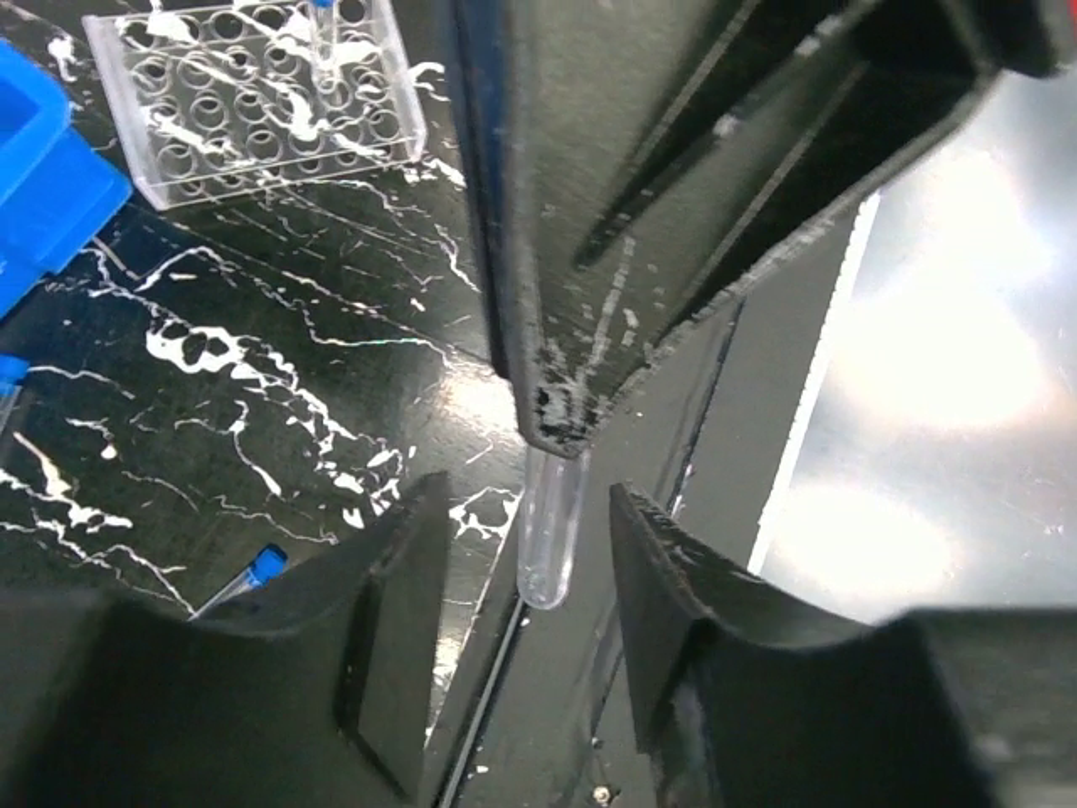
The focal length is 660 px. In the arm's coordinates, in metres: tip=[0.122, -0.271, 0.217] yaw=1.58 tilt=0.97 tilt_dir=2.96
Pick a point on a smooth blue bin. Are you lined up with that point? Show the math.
Smooth blue bin: pixel (61, 192)
Where the gripper would land, going straight down: (432, 474)
Gap right in the image ≈ -0.161 m
Gap up in the image ≈ 0.115 m
Image right, in the arm's axes = (cos(yaw), sin(yaw)) = (cos(1.58), sin(1.58)) = (-0.009, 1.000)
Image up, in the arm's axes = (-sin(yaw), cos(yaw)) = (-1.000, -0.009)
Move = gap right * image right + gap up * image up = -0.161 * (-0.009, 1.000) + 0.115 * (-1.000, -0.009) = (-0.114, -0.162) m
New position = tip + move = (0.122, -0.271) + (-0.114, -0.162) = (0.008, -0.433) m
Distance to move = sqrt((-0.114)^2 + (-0.162)^2) = 0.198 m
Lined up (within 0.02 m)? 0.198 >= 0.02, so no
